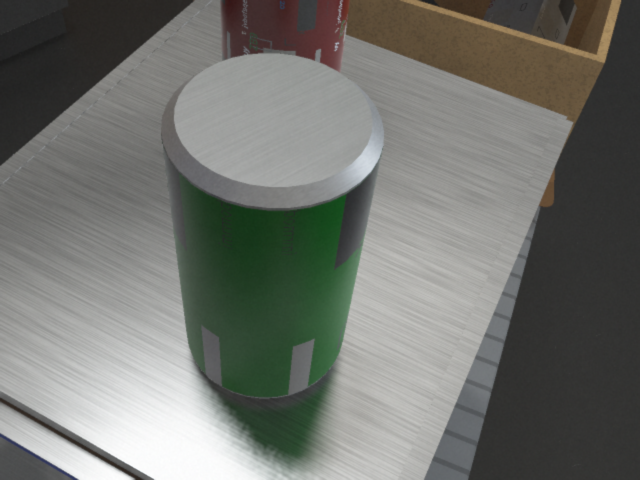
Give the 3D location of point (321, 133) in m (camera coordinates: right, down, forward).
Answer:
(0.000, -0.031, 0.203)

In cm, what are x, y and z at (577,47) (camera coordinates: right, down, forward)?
(33.3, -24.9, 91.1)

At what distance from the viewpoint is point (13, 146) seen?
2075 millimetres

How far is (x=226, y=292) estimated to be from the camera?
224mm

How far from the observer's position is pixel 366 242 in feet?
1.104

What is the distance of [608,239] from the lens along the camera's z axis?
2.037 metres

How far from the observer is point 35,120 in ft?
7.056

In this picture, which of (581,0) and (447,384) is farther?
(581,0)

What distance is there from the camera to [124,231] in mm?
329

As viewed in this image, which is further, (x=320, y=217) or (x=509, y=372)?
(x=509, y=372)

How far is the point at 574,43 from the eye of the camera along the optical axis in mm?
909

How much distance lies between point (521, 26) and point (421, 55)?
0.501 ft

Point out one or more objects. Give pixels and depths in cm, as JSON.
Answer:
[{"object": "can", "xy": [269, 215], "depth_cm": 19.1}]

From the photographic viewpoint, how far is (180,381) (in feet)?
0.930

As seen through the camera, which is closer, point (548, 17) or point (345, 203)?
point (345, 203)

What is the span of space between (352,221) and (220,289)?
49mm

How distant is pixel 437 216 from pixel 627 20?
2.806 m

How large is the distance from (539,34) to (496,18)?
0.059 m
